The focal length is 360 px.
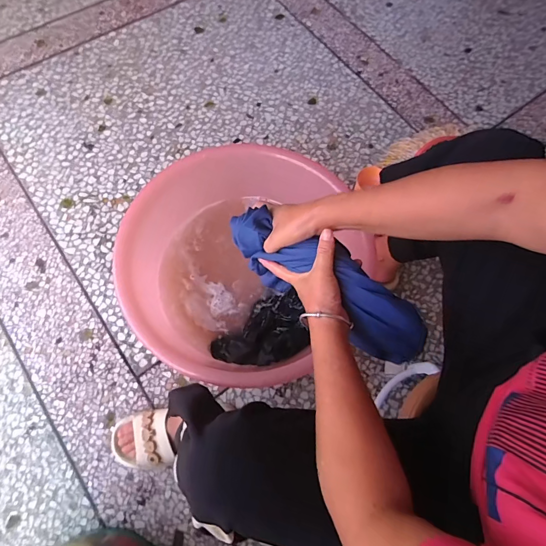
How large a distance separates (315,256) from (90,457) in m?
0.624

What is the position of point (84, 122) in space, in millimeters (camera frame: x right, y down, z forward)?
(-531, -424, 1015)

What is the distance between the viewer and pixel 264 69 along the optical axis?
112.6 cm

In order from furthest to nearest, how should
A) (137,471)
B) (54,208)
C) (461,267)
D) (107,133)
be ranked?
(107,133)
(54,208)
(137,471)
(461,267)

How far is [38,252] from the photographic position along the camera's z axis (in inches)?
34.16

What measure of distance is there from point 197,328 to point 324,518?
1.631ft

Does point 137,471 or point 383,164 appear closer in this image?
point 137,471

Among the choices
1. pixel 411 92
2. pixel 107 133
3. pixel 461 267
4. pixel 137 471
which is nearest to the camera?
pixel 461 267

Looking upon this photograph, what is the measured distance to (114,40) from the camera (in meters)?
1.145

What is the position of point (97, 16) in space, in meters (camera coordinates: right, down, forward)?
(-0.572, -0.834, 1.172)

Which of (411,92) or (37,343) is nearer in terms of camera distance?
(37,343)

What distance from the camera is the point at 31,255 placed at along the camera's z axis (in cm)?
86.3

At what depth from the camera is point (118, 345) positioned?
79.2 centimetres

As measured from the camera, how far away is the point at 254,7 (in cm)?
123.4

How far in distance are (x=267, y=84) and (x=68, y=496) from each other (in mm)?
1154

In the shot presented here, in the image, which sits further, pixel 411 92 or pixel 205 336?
pixel 411 92

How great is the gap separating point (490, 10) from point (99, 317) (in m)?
1.618

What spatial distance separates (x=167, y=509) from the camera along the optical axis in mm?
699

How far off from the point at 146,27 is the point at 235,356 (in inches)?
43.63

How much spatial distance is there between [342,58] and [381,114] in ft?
0.826

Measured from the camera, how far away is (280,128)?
3.409 ft

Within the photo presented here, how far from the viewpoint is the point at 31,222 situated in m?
0.894

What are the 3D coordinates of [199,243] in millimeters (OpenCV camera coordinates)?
(-175, -69, 854)
